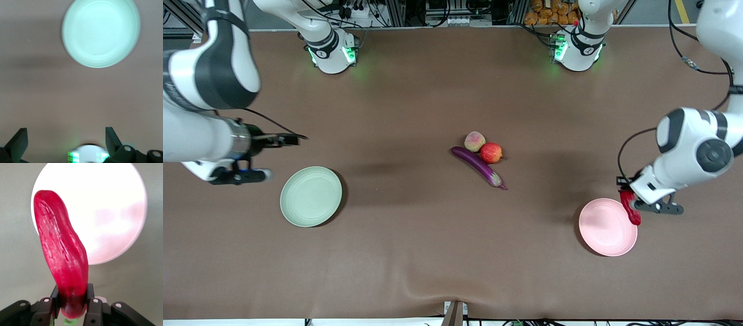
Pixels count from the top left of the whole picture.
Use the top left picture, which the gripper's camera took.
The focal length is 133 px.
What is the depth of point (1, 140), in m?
0.676
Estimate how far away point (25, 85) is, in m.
0.516
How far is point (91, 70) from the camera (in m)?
0.477
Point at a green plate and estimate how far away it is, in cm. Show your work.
Position in the image: (100, 31)
Edge pixels: (61, 33), (139, 33)
Span in the image = 139 - 61 = 78 px
Physical span ≈ 24.4 cm
Distance = focal length · physical span / span in the image = 133 · 24.4 / 78 = 41.6 cm
